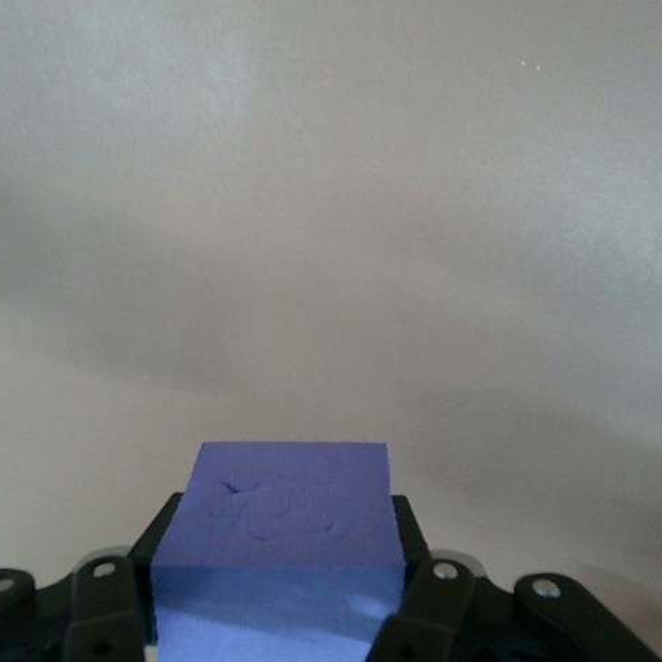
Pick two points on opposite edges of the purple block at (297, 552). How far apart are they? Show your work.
True size ≈ 5.5 cm
Edges: (156, 552), (402, 552)
Size in pixels = 402 − 156 = 246 px
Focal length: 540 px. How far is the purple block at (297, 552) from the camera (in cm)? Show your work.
Distance = focal length × true size / size in pixels = 540 × 5.5 / 246 = 12.1 cm
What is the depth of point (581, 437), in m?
0.334
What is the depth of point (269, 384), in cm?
32.9
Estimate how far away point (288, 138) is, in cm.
28.1
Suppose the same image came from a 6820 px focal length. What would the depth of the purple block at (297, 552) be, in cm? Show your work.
Distance = focal length × true size / size in pixels = 6820 × 5.5 / 246 = 152.5 cm
